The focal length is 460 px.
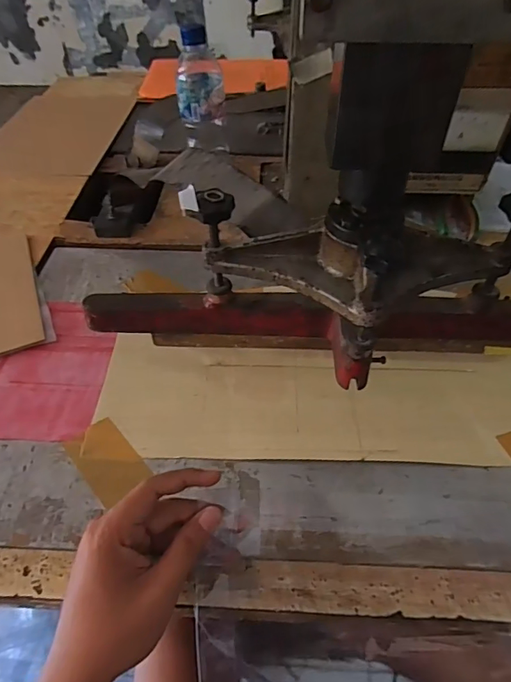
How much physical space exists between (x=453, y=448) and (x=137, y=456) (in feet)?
0.950

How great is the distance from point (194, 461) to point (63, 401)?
15.4 centimetres

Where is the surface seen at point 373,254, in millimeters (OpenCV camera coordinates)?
(76, -56, 296)

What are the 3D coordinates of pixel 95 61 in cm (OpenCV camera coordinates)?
(-55.4, -96.7, 157.7)

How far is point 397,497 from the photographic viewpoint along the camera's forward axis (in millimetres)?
385

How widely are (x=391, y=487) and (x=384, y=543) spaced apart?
47 mm

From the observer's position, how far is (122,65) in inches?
61.99

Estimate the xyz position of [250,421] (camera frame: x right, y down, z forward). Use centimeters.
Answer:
(-0.5, 7.8, 44.1)

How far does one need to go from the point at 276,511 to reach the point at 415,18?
0.347 m

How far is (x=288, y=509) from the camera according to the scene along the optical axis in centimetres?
38.3

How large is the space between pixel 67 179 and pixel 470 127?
0.622 meters

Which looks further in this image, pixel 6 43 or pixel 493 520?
pixel 6 43

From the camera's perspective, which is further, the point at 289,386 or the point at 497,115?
the point at 497,115

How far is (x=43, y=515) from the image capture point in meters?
0.378

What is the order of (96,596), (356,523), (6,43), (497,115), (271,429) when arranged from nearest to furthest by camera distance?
(96,596) < (356,523) < (271,429) < (497,115) < (6,43)

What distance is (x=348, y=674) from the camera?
3.446 ft

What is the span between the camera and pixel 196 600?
1.103ft

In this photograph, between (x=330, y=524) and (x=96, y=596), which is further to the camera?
(x=330, y=524)

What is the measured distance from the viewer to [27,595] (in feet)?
1.120

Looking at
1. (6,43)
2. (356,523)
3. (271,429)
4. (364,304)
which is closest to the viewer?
(364,304)

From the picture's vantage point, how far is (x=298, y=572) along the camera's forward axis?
13.90 inches

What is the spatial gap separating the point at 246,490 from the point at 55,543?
0.159 metres

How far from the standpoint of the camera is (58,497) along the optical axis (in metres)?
0.388
